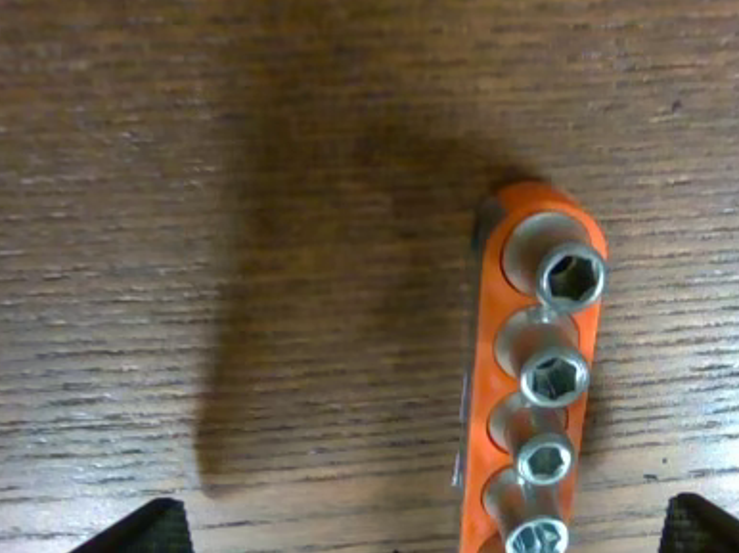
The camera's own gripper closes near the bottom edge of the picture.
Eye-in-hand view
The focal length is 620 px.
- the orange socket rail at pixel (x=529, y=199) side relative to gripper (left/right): Right
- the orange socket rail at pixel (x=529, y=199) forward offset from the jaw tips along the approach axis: 7 mm
